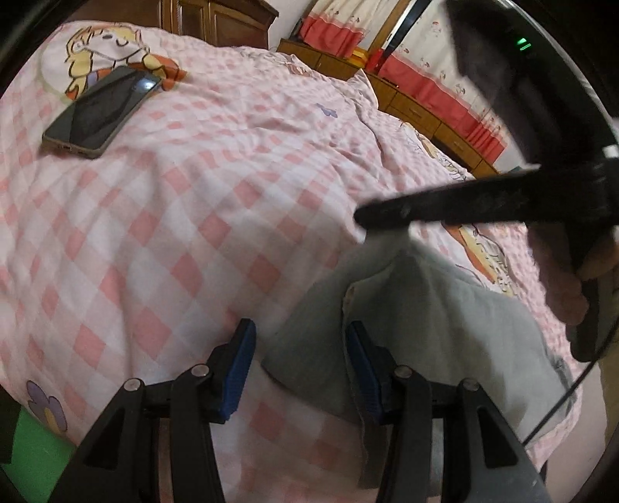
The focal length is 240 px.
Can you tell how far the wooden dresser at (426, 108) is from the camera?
It's 164.5 centimetres away.
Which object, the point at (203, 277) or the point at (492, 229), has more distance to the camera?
The point at (492, 229), by depth.
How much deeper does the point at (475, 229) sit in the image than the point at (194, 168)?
Looks like 29.0 centimetres.
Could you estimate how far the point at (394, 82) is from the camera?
Approximately 175.7 centimetres.
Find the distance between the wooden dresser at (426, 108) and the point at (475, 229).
Approximately 202.3 centimetres.
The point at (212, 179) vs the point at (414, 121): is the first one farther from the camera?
nope
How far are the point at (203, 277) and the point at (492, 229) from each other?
Just about 70.8 centimetres.
